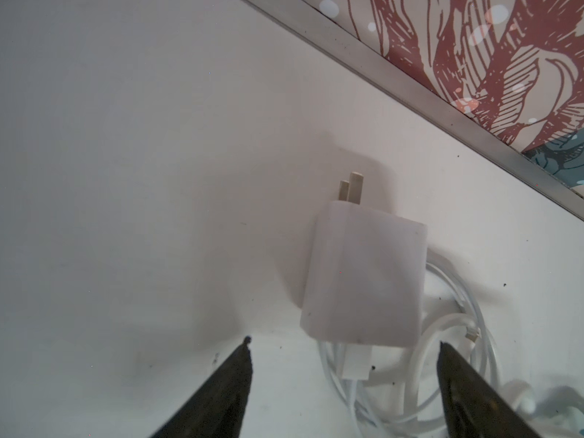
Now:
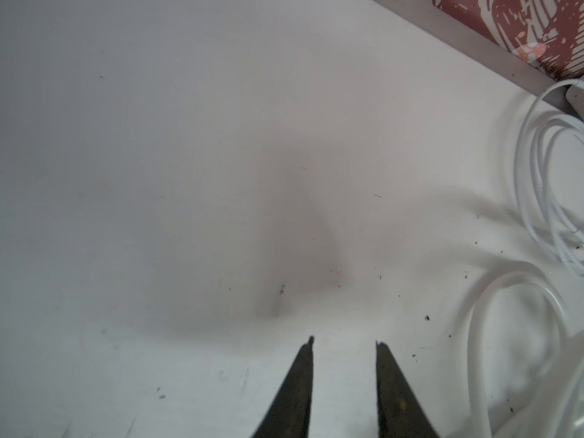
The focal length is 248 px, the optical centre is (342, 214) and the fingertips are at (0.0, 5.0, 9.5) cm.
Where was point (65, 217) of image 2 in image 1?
out of view
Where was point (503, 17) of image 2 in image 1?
[442, 74]
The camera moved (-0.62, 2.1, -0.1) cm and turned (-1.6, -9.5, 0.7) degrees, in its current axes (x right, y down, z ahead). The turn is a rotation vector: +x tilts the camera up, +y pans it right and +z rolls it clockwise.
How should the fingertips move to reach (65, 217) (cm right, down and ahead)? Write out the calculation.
In image 1: out of view, so can't triangulate
Depth by eye ≈ 9.2 cm
Right of the camera = (x − centre x) × depth / focal length = (65 − 342) × 9.2 / 248 = -10.3 cm
Down from the camera = (y − centre y) × depth / focal length = (217 − 214) × 9.2 / 248 = 0.1 cm
From the fingertips = (right, down, depth) − fingertips = (-10.3, 0.1, 9.2) − (0.0, 5.0, 9.5) = (-10.3, -4.9, -0.3) cm
Between the fingers? no
